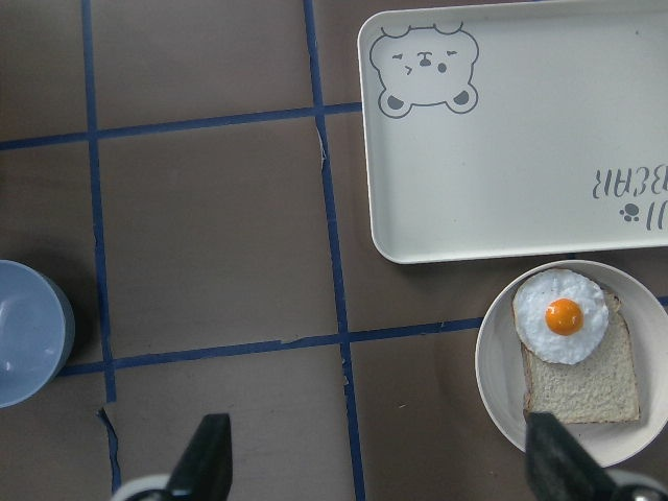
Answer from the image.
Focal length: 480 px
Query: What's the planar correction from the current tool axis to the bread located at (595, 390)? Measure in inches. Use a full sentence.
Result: Aligning the claw with the bread located at (595, 390) in gripper coordinates takes 9.4 inches to the right and 4.3 inches down.
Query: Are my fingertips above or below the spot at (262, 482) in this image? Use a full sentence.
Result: The fingertips appear above the spot at (262, 482) in the image.
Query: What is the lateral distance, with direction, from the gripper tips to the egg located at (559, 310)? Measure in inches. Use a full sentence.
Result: Laterally, the egg located at (559, 310) lies away from the gripper tips by 7.8 inches to the right.
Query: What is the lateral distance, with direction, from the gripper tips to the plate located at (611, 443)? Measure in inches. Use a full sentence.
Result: Laterally, the plate located at (611, 443) lies away from the gripper tips by 10.0 inches to the right.
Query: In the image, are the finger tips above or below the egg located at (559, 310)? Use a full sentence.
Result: In the image, the finger tips are below the egg located at (559, 310).
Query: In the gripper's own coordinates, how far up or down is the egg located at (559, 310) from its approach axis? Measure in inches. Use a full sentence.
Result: In the end effector's frame, the vertical correction needed to align with the egg located at (559, 310) is 1.2 inches down.
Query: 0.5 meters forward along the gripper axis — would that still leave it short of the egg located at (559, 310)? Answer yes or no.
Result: No
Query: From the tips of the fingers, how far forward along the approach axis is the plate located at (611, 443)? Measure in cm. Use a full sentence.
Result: Along the tool axis, the plate located at (611, 443) sits beyond the tool tip by 29.2 centimeters.
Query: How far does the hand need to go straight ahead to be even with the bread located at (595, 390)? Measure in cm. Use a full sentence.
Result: For the fingertips to be even with the bread located at (595, 390), the arm must advance 29.6 centimeters.
